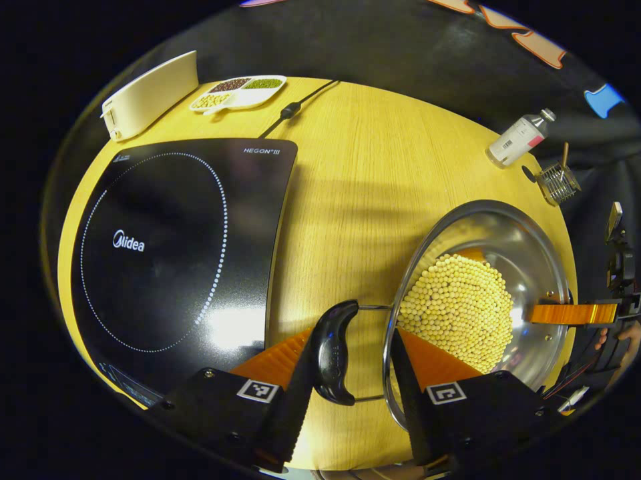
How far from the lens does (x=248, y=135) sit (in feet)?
0.786

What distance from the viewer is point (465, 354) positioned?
142mm

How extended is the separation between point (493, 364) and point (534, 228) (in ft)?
0.579

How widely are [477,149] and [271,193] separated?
37.0 cm

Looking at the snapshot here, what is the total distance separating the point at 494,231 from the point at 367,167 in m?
0.162

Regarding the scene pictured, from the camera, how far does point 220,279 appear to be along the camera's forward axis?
0.138m

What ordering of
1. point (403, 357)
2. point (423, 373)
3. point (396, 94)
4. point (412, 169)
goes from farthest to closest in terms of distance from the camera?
1. point (396, 94)
2. point (412, 169)
3. point (403, 357)
4. point (423, 373)

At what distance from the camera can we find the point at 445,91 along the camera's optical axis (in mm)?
271

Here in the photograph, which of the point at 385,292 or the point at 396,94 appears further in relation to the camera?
the point at 396,94

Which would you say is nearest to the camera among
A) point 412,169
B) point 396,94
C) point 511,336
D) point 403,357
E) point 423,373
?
point 423,373

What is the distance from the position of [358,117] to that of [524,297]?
1.178ft

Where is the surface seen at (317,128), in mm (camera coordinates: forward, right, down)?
(252, -11, -170)

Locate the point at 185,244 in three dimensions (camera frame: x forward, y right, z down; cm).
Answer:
(14.3, -10.7, 0.3)

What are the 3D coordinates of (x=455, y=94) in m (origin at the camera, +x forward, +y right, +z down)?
(0.268, 0.249, -0.345)

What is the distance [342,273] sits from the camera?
18.7 cm

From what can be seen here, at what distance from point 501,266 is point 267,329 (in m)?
0.239

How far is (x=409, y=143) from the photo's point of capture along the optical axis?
0.847 feet

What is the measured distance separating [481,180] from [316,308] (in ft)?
1.032

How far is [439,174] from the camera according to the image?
0.243 metres

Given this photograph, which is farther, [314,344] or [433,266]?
[433,266]

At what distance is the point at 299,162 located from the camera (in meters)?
0.229

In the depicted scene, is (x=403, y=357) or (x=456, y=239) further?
(x=456, y=239)

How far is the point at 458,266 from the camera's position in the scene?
17.2cm
